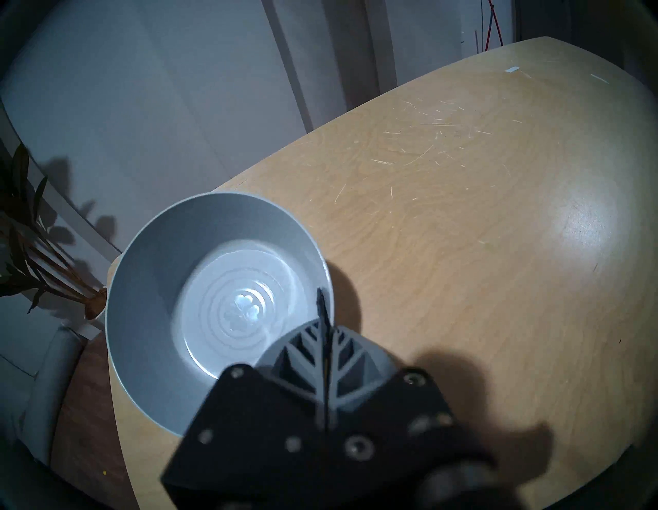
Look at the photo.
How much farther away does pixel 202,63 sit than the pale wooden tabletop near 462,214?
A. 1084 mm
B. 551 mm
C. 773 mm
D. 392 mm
C.
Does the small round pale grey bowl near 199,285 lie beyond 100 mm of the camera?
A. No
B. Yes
B.
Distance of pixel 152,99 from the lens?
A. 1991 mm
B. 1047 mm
B.
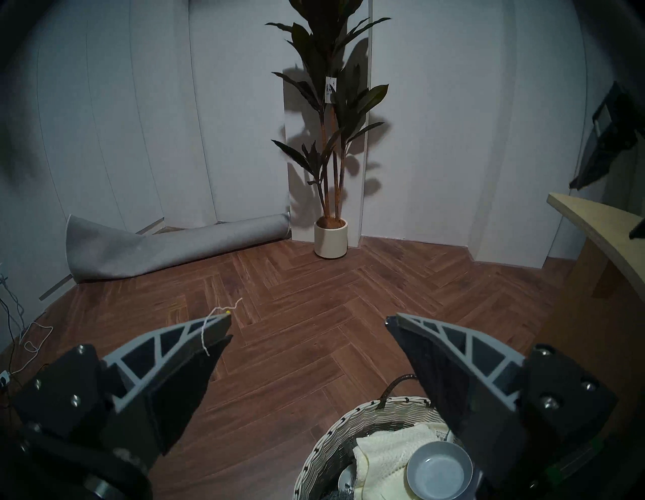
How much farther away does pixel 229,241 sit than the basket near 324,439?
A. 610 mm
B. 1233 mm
B.
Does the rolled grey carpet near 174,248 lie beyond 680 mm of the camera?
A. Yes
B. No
A.
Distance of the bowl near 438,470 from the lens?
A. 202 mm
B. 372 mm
B.
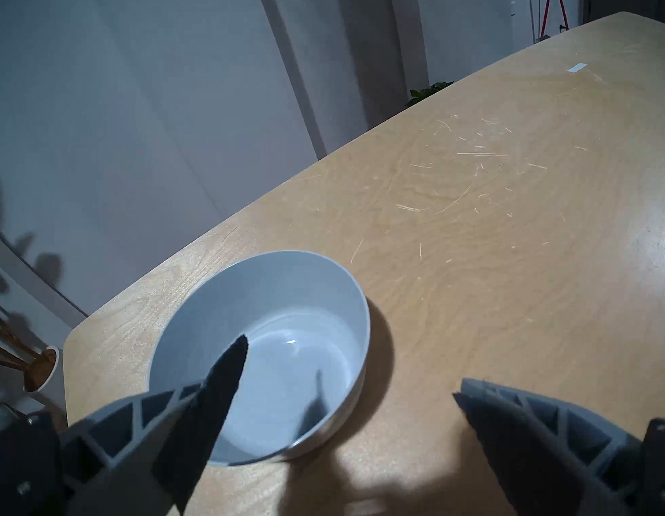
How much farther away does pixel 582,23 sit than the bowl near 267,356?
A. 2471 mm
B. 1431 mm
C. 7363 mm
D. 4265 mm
A.
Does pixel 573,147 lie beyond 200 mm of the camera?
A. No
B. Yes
B.
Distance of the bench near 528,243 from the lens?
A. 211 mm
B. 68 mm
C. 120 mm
A.
